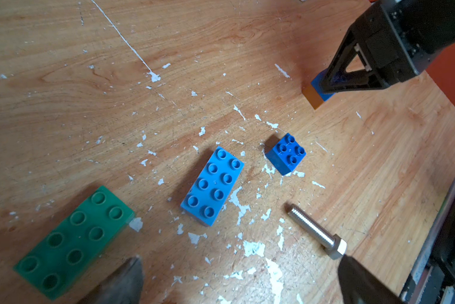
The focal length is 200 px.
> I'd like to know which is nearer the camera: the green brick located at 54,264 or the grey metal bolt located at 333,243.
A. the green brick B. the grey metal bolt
A
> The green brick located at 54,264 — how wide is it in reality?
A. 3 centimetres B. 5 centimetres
A
